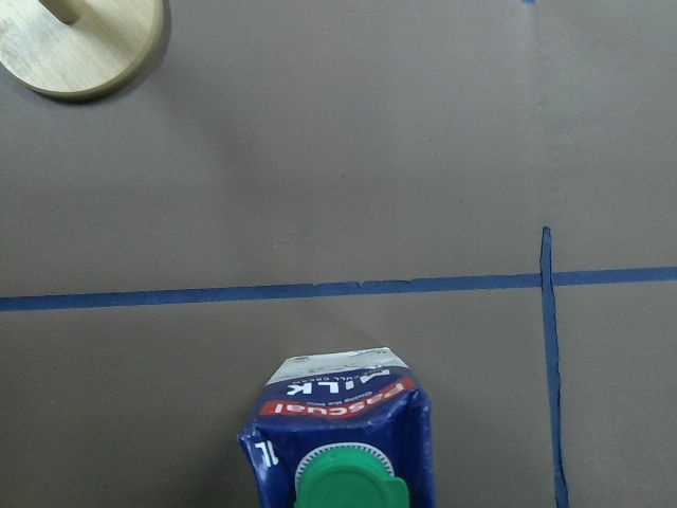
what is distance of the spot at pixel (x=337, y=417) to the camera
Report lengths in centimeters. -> 17.3 cm
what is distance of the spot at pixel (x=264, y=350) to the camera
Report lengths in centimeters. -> 34.7 cm
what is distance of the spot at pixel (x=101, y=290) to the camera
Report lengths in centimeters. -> 34.9 cm
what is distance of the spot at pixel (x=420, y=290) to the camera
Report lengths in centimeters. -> 35.0 cm
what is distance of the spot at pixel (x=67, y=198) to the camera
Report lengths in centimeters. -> 35.2 cm
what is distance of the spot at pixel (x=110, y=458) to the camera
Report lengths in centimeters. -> 34.2 cm
